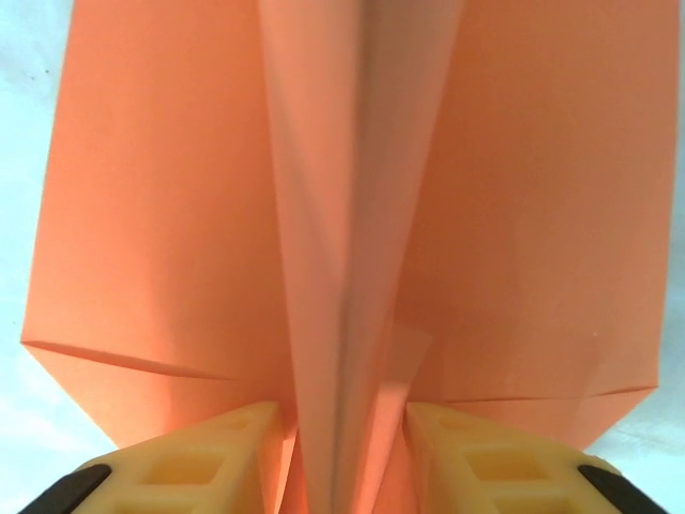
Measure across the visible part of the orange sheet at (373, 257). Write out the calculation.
Actual size ~ 12.3 cm
Edges: (35, 257), (666, 257)
Size in pixels = 666 - 35 = 631 px
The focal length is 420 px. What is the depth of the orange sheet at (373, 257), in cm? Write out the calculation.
Distance from the camera = focal length * actual size / size in pixels = 420 * 12.3 / 631 = 8.2 cm
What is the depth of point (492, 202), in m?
0.078
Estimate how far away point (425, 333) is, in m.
0.085
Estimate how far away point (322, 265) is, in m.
0.079
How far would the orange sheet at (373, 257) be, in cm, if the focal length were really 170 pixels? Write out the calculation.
Distance from the camera = focal length * actual size / size in pixels = 170 * 12.3 / 631 = 3.3 cm
